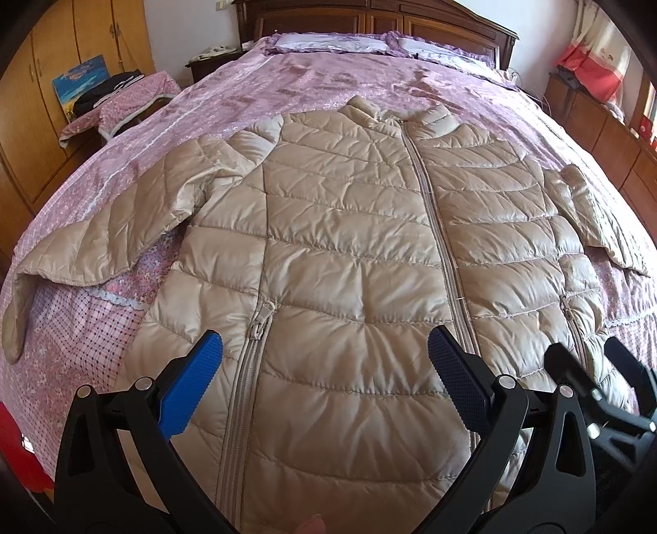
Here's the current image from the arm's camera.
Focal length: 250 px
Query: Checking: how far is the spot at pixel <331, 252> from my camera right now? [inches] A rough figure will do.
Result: 7 inches.
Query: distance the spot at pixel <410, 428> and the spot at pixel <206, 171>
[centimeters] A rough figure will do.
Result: Around 24 centimeters.
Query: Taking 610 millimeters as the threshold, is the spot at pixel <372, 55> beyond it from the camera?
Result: Yep.
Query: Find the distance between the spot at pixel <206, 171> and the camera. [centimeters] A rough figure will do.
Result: Somewhere near 19 centimeters.
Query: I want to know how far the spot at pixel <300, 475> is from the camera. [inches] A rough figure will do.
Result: I'd say 4 inches.
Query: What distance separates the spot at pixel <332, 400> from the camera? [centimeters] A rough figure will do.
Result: 11 centimeters from the camera.
